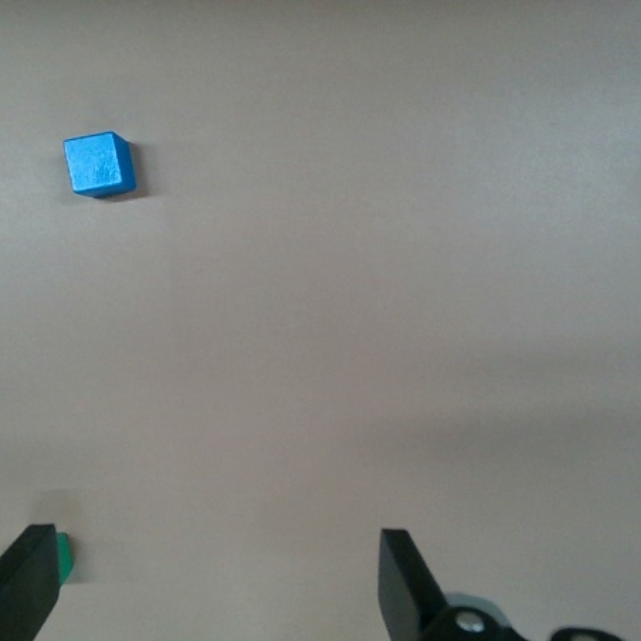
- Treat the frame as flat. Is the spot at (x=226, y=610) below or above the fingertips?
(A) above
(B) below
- (B) below
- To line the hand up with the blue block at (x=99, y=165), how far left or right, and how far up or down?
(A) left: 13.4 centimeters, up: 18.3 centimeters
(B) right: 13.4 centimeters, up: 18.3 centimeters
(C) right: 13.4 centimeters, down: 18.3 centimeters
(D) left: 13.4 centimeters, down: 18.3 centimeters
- (A) left: 13.4 centimeters, up: 18.3 centimeters
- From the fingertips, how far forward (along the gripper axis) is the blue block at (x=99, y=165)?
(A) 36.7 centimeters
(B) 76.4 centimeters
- (A) 36.7 centimeters
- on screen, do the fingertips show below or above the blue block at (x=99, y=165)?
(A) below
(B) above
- (A) below
